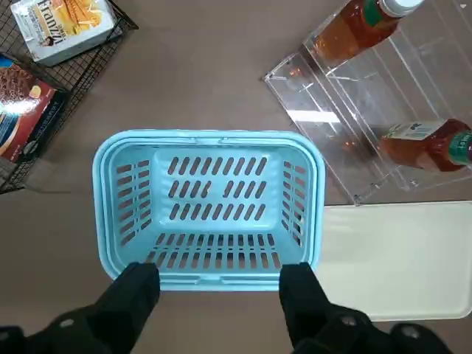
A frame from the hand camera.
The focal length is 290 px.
width across the light blue shopping basket at x=220, y=208: 12.6 inches
viewer distance to the light blue shopping basket at x=220, y=208: 23.0 inches
